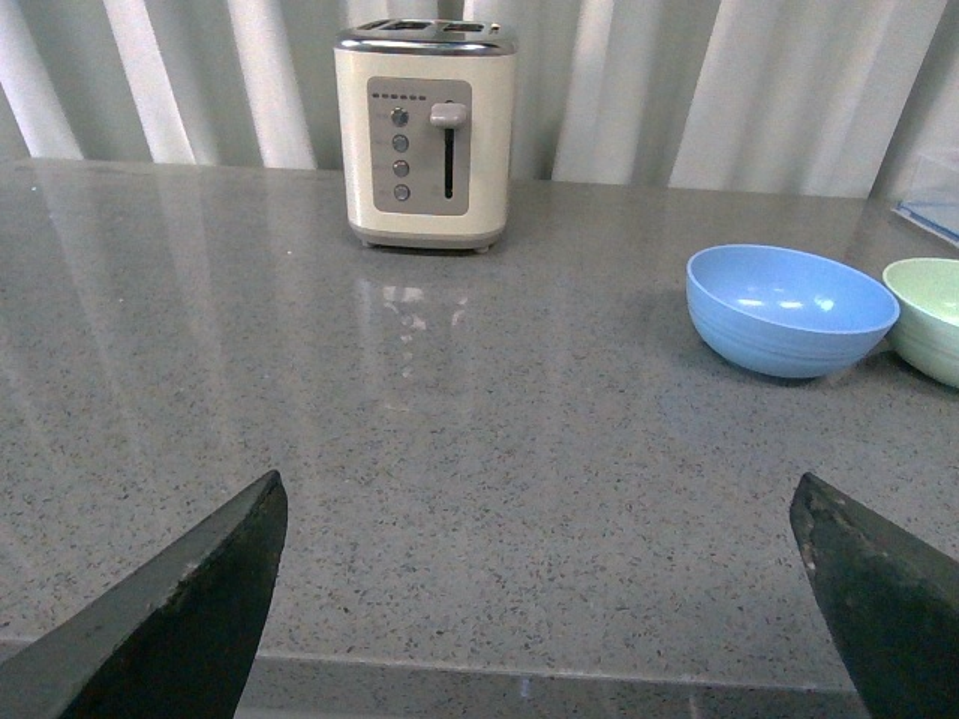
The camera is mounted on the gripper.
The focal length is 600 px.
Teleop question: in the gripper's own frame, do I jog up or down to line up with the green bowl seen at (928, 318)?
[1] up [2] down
[2] down
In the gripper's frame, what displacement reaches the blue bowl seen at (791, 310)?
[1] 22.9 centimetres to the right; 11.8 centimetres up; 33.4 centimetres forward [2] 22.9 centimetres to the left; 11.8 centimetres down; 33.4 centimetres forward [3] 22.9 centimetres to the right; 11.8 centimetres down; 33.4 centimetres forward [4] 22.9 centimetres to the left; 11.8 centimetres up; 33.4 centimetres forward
[3] 22.9 centimetres to the right; 11.8 centimetres down; 33.4 centimetres forward
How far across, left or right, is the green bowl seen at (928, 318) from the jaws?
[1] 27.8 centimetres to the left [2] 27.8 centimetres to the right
[2] 27.8 centimetres to the right
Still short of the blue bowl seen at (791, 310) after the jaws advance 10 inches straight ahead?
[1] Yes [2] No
[1] Yes
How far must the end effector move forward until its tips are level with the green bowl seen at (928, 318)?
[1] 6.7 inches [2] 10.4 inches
[2] 10.4 inches
